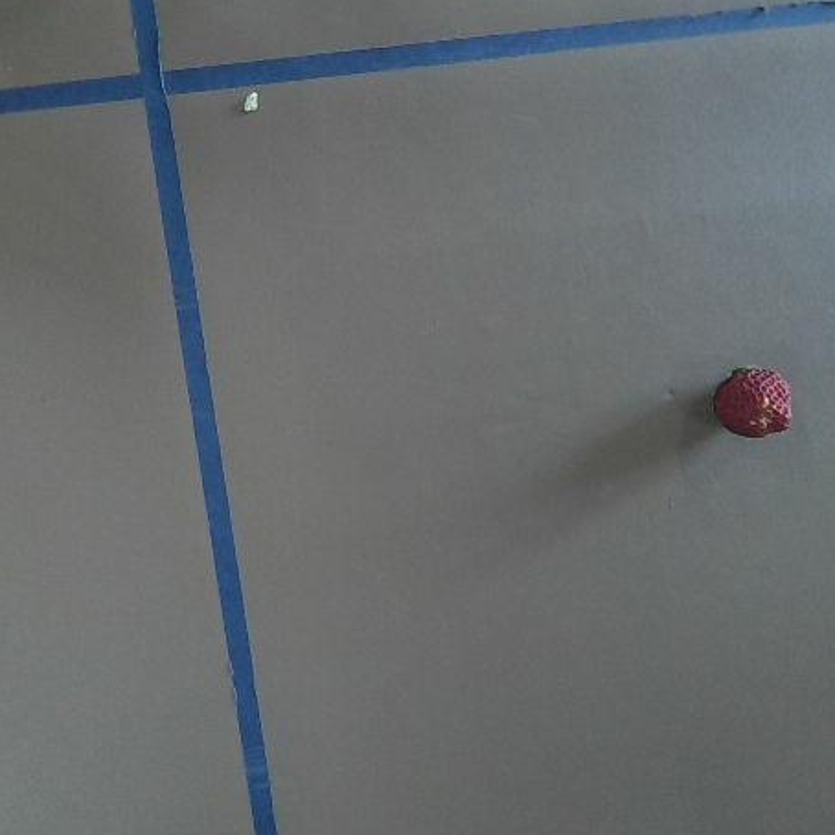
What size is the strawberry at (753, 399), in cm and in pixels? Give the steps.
Real size ≈ 2.9 cm
Opposite edges: (753, 368), (753, 436)
Apparent size = 436 - 368 = 68 px
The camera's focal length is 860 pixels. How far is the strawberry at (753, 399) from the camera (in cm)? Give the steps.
Depth = focal length × real size / apparent size = 860 × 2.9 / 68 = 36.7 cm
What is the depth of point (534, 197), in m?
0.37
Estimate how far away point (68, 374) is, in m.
0.36
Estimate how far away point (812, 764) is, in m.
0.40
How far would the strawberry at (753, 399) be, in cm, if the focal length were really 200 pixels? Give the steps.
Depth = focal length × real size / apparent size = 200 × 2.9 / 68 = 8.5 cm
